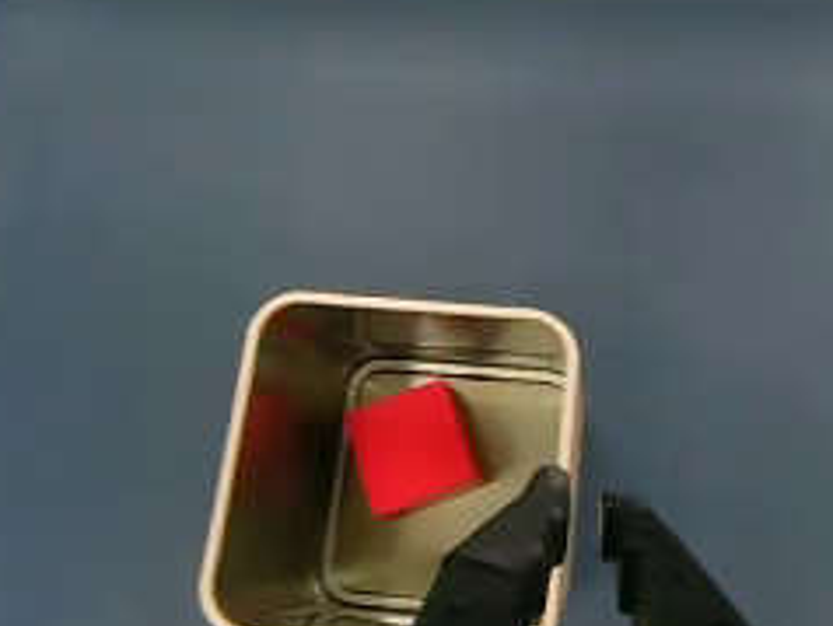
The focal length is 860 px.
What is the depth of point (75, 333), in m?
0.293
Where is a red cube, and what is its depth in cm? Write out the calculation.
Location: (411, 445)
Opposite edges: (359, 467), (472, 430)
Span in pixels = √((472 - 359)² + (467 - 430)²) = 119 px
Actual span ≈ 3.5 cm
Depth = focal length · actual span / span in pixels = 860 · 3.5 / 119 = 25.3 cm
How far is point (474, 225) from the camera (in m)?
0.298
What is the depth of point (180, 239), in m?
0.300
